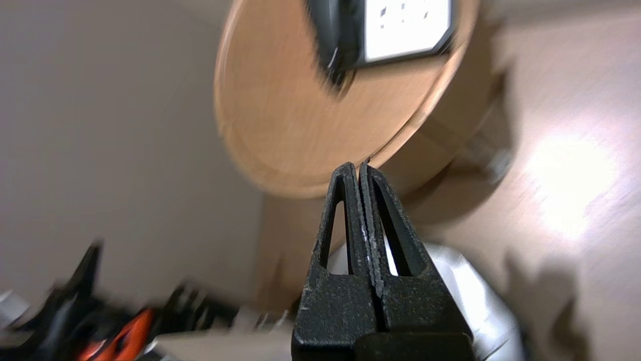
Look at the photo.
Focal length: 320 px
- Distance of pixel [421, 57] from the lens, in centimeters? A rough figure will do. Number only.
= 30
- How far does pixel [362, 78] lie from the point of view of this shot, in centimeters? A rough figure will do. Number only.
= 36
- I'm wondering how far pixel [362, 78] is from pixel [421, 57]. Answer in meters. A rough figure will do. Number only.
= 0.08
